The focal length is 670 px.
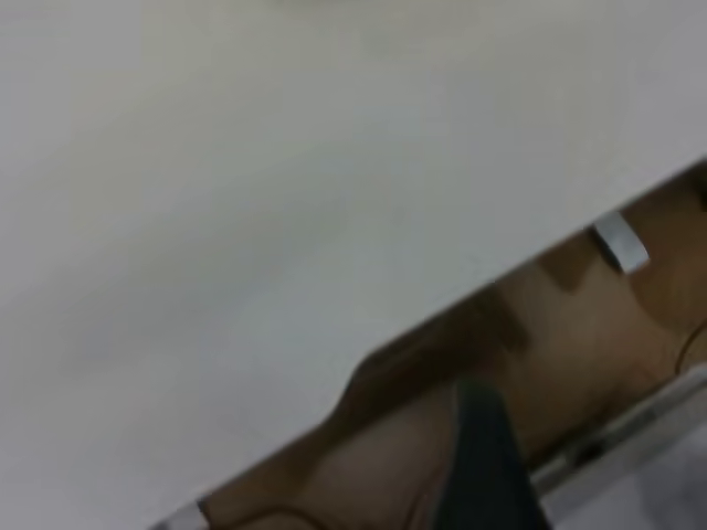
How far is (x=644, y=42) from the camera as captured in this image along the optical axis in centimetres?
54.8

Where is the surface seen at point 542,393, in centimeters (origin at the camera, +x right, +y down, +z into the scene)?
(29.3, 19.5, 109.7)

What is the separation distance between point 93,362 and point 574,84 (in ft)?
1.359

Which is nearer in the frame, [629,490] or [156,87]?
[156,87]

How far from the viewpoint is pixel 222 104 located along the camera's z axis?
524 millimetres

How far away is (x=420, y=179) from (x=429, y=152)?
0.076 ft

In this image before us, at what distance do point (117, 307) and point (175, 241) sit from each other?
6.1 centimetres

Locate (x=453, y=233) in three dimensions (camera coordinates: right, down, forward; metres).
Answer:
(0.068, -0.029, 0.499)

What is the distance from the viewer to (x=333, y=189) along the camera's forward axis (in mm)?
506

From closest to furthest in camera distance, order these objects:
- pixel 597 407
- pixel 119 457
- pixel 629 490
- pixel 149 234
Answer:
1. pixel 119 457
2. pixel 149 234
3. pixel 629 490
4. pixel 597 407

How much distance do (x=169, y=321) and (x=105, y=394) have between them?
6.3 cm

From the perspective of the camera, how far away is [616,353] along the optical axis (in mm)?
1076

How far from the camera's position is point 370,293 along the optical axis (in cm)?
48.4

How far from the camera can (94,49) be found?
0.535 metres

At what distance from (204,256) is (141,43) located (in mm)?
186

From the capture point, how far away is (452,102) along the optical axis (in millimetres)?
530

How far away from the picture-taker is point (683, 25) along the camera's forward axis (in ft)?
1.819

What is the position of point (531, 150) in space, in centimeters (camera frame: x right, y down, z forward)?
(13.1, -9.4, 51.9)

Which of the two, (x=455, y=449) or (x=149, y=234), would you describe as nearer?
(x=455, y=449)

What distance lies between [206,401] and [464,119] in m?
0.285

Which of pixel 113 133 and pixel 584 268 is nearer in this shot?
pixel 113 133

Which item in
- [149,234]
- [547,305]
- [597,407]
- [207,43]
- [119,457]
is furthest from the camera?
[547,305]

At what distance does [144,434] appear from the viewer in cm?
45.0
